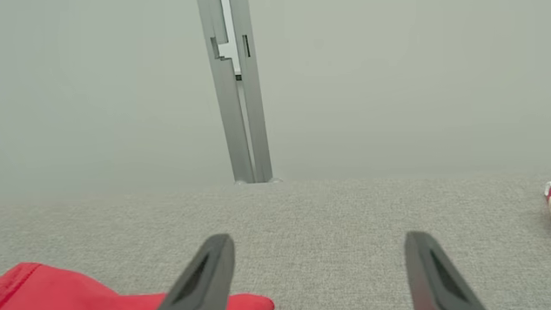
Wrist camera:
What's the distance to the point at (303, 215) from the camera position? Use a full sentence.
The point at (303, 215) is at a depth of 16.2 inches.
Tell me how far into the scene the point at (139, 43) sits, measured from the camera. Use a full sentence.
Relative to the camera, the point at (139, 43) sits at a depth of 31.2 inches.
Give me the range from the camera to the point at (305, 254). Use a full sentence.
The point at (305, 254) appears at a camera distance of 13.6 inches.
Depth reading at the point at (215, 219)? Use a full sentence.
The distance between the lens and the point at (215, 219) is 16.8 inches.
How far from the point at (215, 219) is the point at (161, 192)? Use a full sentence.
The straight-line distance between the point at (161, 192) and the point at (215, 219) is 4.6 inches.
